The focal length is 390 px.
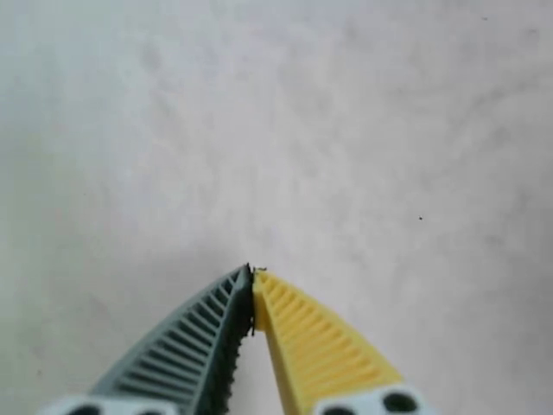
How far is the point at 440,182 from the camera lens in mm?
149

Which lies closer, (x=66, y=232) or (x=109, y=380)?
(x=109, y=380)

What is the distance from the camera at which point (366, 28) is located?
0.540ft

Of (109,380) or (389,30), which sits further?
(389,30)

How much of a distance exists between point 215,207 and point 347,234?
0.171 ft

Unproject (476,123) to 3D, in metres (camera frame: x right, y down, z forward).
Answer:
(0.078, -0.034, 0.153)

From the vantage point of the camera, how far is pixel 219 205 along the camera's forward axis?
0.152 meters

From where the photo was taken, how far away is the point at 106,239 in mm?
152

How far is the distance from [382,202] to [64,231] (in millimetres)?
124

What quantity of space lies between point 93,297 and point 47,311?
1.8 cm

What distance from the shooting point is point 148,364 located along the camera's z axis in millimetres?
88

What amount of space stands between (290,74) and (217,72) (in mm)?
31

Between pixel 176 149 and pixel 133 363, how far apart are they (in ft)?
0.303

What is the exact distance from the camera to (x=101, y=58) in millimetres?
169

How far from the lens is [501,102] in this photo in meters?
0.154

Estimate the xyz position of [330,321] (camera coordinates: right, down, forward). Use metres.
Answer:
(0.014, 0.030, 0.105)

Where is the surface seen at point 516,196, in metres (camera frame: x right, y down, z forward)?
(0.089, -0.005, 0.146)

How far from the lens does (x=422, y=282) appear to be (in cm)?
14.1

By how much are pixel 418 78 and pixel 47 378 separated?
0.182 metres

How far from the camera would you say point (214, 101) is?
0.531 ft

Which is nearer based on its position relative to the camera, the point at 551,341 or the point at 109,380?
the point at 109,380
